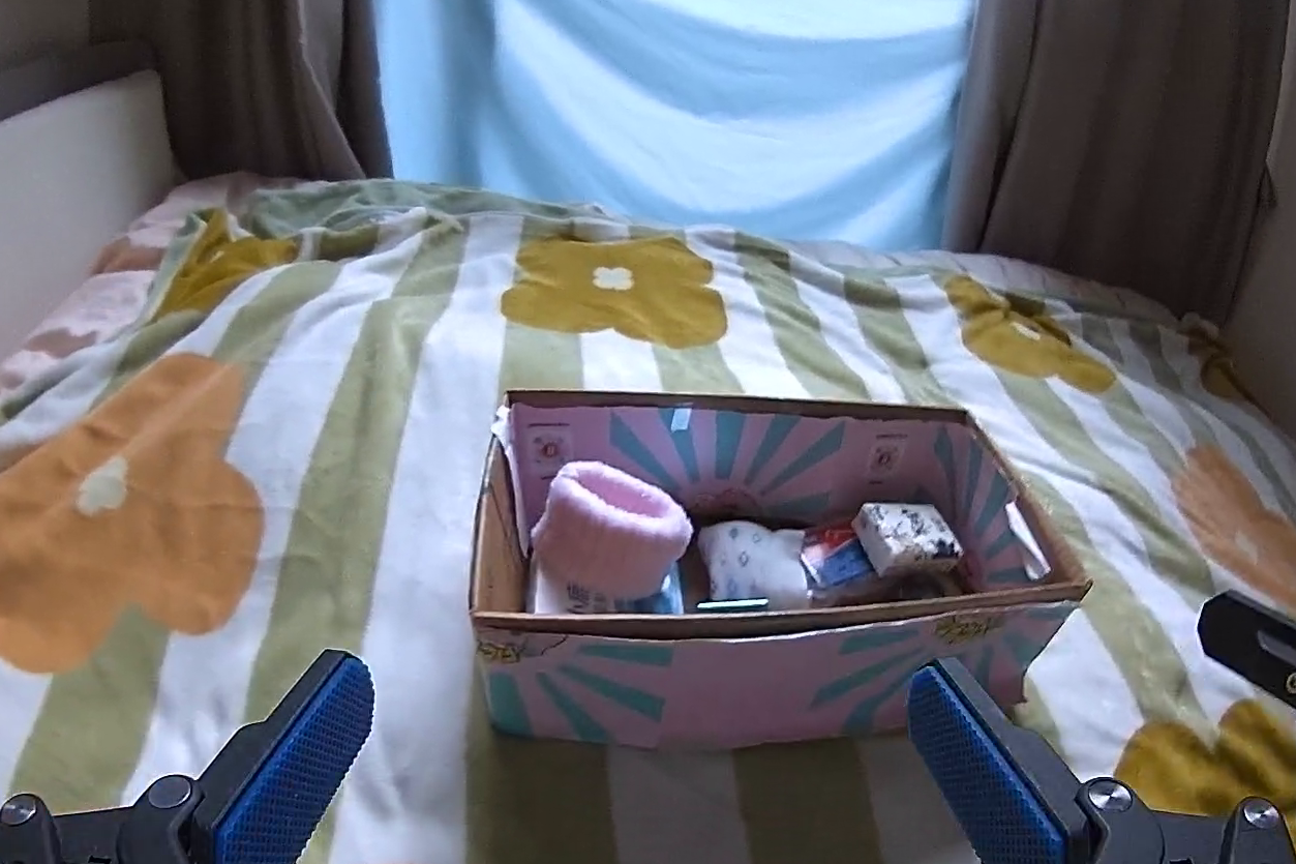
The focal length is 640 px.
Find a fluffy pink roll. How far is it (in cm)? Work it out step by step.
Pixel: (609, 533)
Edges: (545, 506), (677, 559)
Span in pixels = sqrt((677 - 545)**2 + (559 - 506)**2) = 142 px
True span ~ 7.3 cm
Distance = focal length * true span / span in pixels = 640 * 7.3 / 142 = 32.9 cm
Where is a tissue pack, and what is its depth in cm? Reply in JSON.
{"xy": [906, 536], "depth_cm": 37.0}
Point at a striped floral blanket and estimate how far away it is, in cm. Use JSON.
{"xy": [228, 570], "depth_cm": 34.7}
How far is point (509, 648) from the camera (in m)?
0.26
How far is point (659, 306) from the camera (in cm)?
67.0
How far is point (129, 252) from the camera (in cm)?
55.9
